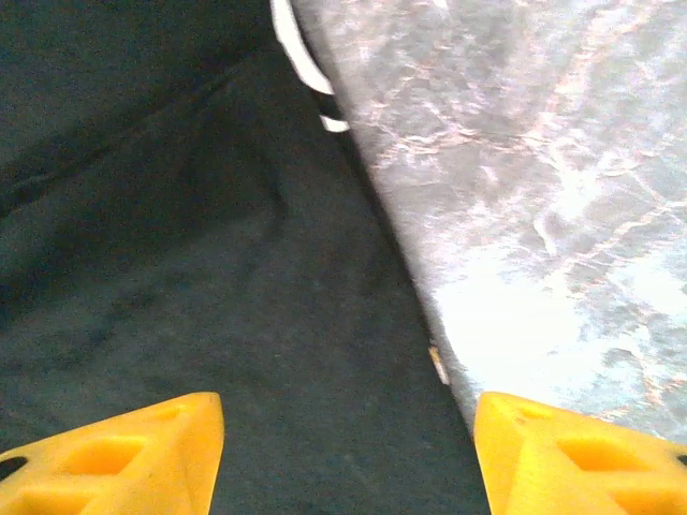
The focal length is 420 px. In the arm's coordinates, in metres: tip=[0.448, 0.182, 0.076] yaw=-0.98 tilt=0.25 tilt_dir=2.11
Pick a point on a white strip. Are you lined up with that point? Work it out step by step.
White strip: at (292, 44)
Spot straight below the gripper: (388, 292)
Gap right in the picture ≈ -0.028 m
Gap up in the picture ≈ 0.074 m
Picture right, in the arm's axes = (cos(yaw), sin(yaw)) = (cos(-0.98), sin(-0.98)) = (0.557, -0.830)
Picture up, in the arm's axes = (-sin(yaw), cos(yaw)) = (0.830, 0.557)
Move = gap right × picture right + gap up × picture up = -0.028 × (0.557, -0.830) + 0.074 × (0.830, 0.557) = (0.046, 0.064) m
Target = tip + move = (0.448, 0.182) + (0.046, 0.064) = (0.494, 0.246) m
Distance to move = √(0.046² + 0.064²) = 0.079 m
Lined up (within 0.02 m)? 0.079 ≥ 0.02, so no
